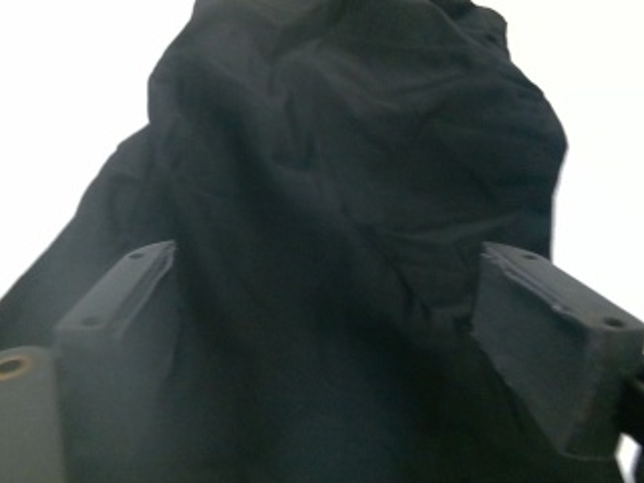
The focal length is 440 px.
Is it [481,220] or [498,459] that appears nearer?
[498,459]

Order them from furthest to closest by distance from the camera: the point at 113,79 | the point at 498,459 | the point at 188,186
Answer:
the point at 113,79, the point at 188,186, the point at 498,459

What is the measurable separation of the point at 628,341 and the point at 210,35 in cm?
20.3

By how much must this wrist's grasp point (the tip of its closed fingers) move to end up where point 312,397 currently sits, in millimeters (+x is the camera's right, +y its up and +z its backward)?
(-3, -43, -26)

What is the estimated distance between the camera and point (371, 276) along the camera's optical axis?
0.164 meters

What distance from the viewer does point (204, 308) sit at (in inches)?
6.11

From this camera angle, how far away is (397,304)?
16.0 cm

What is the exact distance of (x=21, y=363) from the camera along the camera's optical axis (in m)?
0.061

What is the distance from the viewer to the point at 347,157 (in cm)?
18.4

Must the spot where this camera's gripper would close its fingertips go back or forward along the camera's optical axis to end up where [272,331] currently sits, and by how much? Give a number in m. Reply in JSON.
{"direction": "forward", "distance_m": 0.039}

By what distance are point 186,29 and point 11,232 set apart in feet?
0.411

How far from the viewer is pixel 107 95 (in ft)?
0.728

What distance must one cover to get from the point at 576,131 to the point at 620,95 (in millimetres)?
40

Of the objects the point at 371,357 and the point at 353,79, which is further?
the point at 353,79

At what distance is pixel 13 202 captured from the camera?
18.3 cm

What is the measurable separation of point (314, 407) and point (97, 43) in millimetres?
239

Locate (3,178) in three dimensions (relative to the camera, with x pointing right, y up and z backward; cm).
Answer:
(-14.7, 2.9, -19.0)

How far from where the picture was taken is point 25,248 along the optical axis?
0.171m

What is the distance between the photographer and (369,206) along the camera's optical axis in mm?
177

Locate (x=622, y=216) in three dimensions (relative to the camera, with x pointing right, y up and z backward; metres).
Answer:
(0.125, 0.011, -0.192)

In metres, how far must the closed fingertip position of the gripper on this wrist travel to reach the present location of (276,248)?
0.056

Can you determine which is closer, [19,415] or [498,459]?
[19,415]

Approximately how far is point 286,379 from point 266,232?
5.6 centimetres

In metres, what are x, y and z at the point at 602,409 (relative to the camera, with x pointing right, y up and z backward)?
(0.043, -0.026, -0.071)

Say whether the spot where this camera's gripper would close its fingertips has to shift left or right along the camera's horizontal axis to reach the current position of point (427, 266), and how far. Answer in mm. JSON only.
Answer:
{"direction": "right", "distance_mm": 40}

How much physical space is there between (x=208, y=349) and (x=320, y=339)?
0.127 feet

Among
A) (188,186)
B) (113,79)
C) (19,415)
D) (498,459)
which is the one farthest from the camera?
(113,79)
